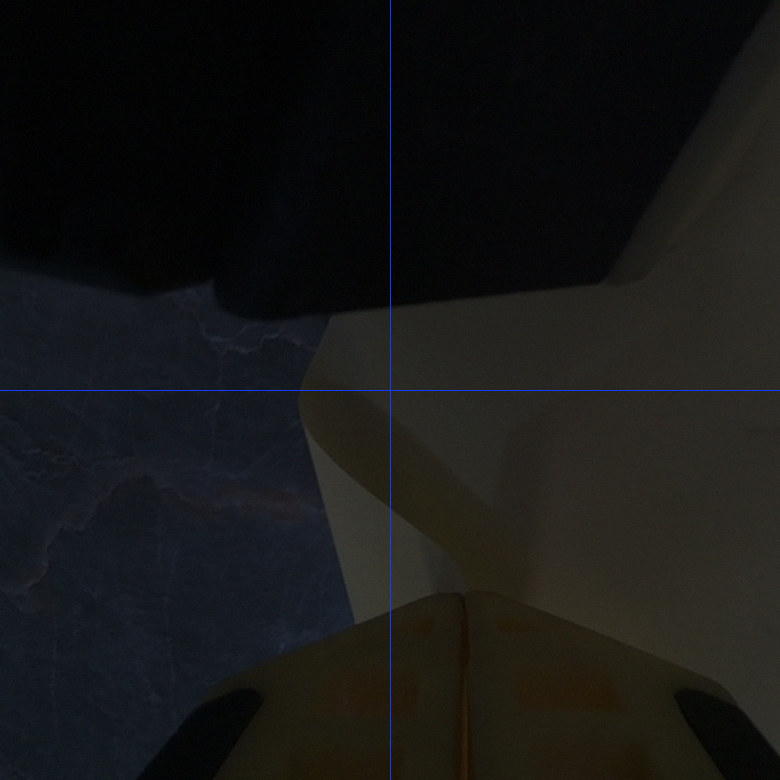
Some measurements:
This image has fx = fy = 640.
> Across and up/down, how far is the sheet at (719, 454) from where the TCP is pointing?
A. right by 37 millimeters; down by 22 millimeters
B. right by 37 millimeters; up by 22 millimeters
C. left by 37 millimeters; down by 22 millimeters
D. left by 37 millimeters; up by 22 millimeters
B.
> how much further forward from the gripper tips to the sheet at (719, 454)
11 millimeters
